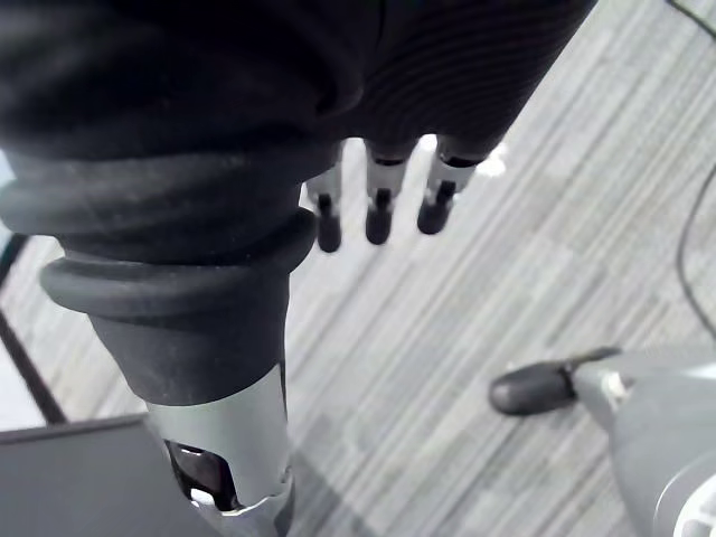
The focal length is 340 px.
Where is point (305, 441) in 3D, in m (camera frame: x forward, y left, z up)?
(0.644, 0.081, -0.300)

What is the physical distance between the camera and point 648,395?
270 mm

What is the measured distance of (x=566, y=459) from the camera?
482 millimetres

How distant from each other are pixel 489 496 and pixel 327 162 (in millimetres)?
598

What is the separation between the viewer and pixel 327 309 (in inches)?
26.44

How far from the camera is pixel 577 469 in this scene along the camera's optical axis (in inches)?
18.69

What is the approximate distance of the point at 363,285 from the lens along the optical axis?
649mm

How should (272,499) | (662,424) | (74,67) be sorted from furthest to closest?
(662,424) > (272,499) > (74,67)

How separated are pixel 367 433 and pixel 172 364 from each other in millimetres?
595

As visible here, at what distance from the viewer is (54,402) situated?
0.96m

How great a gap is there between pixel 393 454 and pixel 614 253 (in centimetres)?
46.7

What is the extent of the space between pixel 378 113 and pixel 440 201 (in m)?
0.08

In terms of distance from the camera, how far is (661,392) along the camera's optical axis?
263mm

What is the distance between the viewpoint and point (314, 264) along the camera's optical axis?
0.70 m

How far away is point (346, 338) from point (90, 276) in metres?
0.60

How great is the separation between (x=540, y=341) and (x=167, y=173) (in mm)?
580

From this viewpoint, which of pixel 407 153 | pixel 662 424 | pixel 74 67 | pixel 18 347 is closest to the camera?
pixel 74 67

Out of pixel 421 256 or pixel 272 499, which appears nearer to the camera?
pixel 272 499

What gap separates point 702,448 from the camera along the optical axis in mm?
179

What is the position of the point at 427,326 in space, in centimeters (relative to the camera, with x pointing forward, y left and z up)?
(58.8, -13.7, -7.5)

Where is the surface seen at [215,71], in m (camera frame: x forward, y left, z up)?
(0.042, 0.016, 0.026)

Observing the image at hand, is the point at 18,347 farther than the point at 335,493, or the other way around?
the point at 18,347

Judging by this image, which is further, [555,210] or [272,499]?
[555,210]
